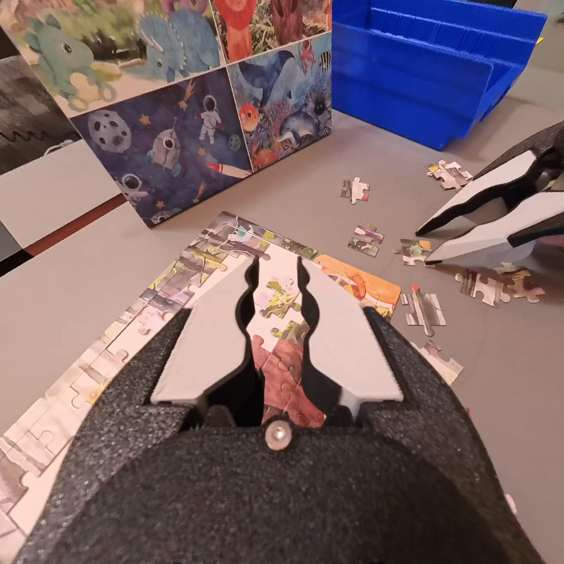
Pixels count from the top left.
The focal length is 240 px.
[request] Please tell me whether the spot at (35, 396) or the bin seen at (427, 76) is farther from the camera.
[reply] The bin seen at (427, 76).
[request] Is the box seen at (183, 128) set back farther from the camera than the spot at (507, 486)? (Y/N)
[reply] Y.
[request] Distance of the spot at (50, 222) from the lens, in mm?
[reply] 279 millimeters.
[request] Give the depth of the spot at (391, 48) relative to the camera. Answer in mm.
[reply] 295 millimeters.
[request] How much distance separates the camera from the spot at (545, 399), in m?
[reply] 0.181 meters.
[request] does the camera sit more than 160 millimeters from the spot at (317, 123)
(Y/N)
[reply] Y.
